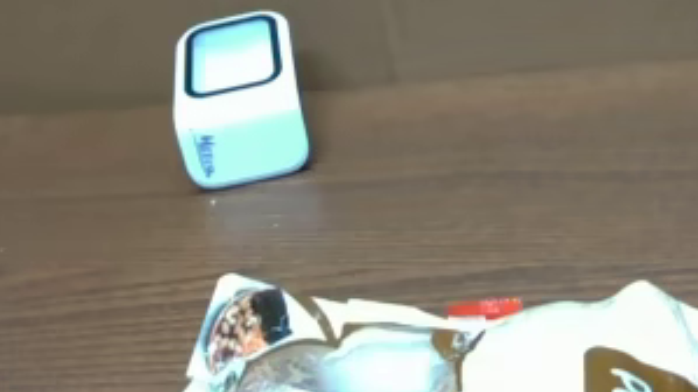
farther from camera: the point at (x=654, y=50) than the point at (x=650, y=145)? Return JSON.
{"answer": true}
